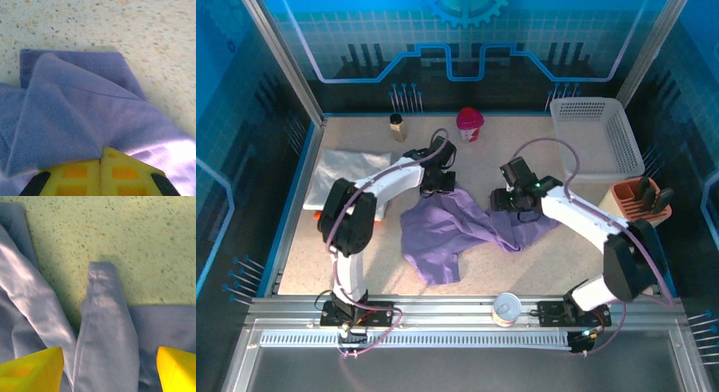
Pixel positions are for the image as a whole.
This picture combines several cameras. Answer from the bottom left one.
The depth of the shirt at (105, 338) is 158 mm.
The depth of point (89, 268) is 179 mm.
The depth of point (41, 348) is 187 mm.
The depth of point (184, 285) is 166 mm.
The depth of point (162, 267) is 172 mm.
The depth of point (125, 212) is 183 mm.
